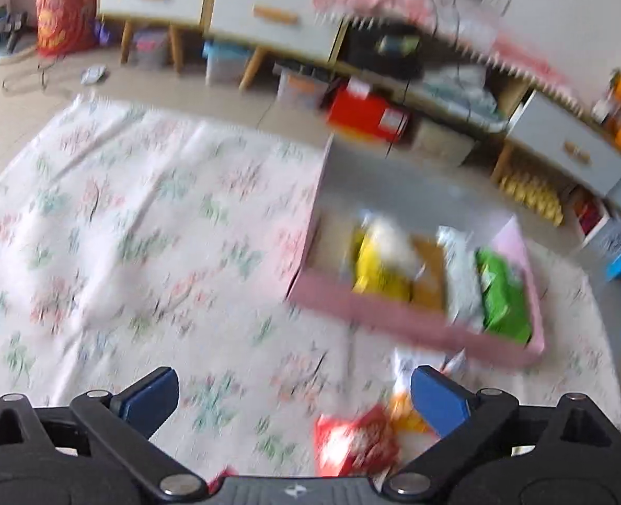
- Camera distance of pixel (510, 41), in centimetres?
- 88.1 centimetres.
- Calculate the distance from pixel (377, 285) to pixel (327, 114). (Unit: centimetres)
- 93.2 centimetres.
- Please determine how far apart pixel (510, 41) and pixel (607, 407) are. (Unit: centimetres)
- 97.8 centimetres.
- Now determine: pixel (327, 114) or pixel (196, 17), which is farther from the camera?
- Pixel (327, 114).
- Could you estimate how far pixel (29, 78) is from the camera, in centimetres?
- 92.8 centimetres.
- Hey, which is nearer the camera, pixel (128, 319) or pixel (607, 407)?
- Pixel (128, 319).
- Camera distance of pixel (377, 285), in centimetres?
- 30.8 centimetres.
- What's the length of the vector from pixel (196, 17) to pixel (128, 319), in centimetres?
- 98.0 centimetres.
